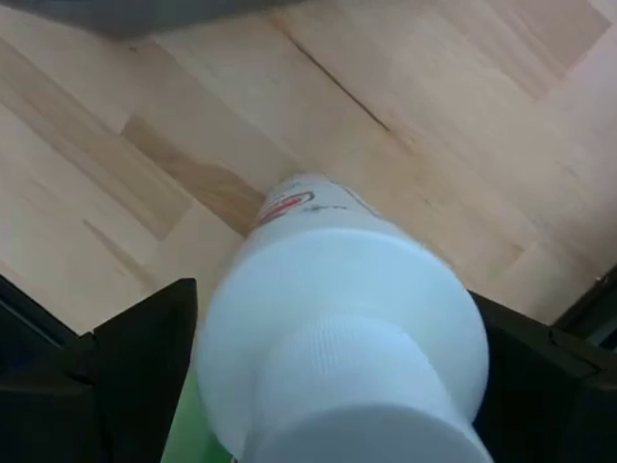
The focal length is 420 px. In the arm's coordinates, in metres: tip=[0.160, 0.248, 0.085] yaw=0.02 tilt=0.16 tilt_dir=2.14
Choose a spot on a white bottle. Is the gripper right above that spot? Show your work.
White bottle: pixel (343, 341)
Going straight down, the gripper lands at: (317, 227)
Offset right in the picture ~ 0.002 m
Offset up in the picture ~ 0.017 m (as if seen from straight overhead; perspective puts the point's pixel below the landing spot)
Picture right, in the arm's axes = (cos(yaw), sin(yaw)) = (cos(0.02), sin(0.02)) = (1.000, 0.020)
Picture up, in the arm's axes = (-sin(yaw), cos(yaw)) = (-0.020, 1.000)
Move = offset right * picture right + offset up * picture up = 0.002 * (1.000, 0.020) + 0.017 * (-0.020, 1.000) = (0.002, 0.017) m
Target = tip + move = (0.160, 0.248) + (0.002, 0.017) = (0.162, 0.265) m
Length of the move = sqrt(0.002**2 + 0.017**2) = 0.017 m
Lined up (within 0.02 m)? 0.017 < 0.02, so yes
